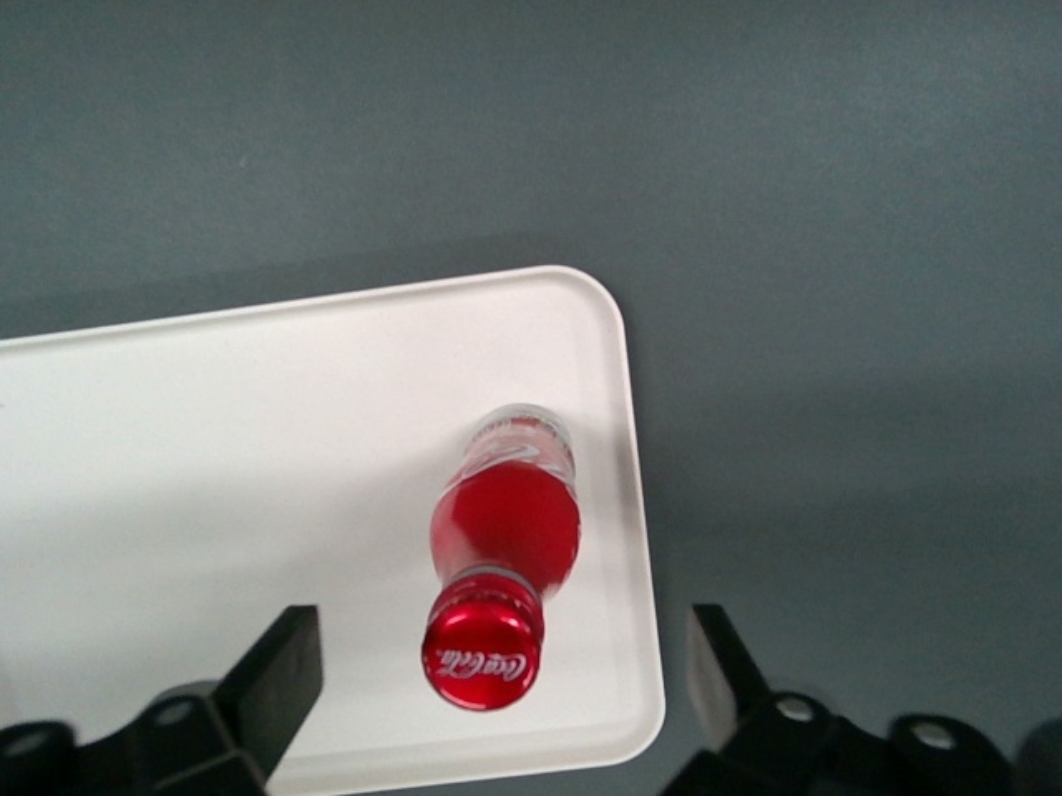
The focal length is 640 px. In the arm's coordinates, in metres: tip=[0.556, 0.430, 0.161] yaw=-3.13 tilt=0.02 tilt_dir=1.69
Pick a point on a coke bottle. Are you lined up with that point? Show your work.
Coke bottle: pixel (501, 556)
Going straight down, the gripper lands at: (499, 610)
Gap right in the image ≈ -0.001 m
Gap up in the image ≈ 0.002 m
Image right, in the arm's axes = (cos(yaw), sin(yaw)) = (cos(-3.13), sin(-3.13)) = (-1.000, -0.012)
Image up, in the arm's axes = (-sin(yaw), cos(yaw)) = (0.012, -1.000)
Move = gap right × image right + gap up × image up = -0.001 × (-1.000, -0.012) + 0.002 × (0.012, -1.000) = (0.001, -0.002) m
Goal = tip + move = (0.556, 0.430) + (0.001, -0.002) = (0.557, 0.428) m
Distance to move = √(0.001² + (-0.002)²) = 0.002 m
Lined up (within 0.02 m)? 0.002 < 0.02, so yes
